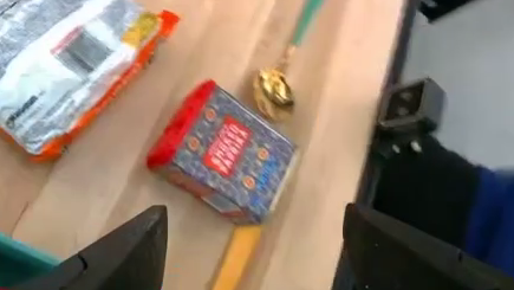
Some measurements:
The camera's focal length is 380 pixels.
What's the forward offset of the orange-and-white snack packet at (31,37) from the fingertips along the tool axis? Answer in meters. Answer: 0.123 meters
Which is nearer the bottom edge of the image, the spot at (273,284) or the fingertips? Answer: the spot at (273,284)
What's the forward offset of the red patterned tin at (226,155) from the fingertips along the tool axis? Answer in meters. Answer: 0.133 meters
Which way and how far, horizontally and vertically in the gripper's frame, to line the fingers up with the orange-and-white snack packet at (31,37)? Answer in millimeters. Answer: 117 millimeters to the left and 43 millimeters up
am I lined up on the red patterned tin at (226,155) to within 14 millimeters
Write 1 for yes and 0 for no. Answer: 0
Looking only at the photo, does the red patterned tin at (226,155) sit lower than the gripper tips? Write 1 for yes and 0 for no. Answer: 0
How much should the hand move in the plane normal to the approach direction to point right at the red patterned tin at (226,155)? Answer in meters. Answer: 0.009 meters to the left and 0.030 meters down
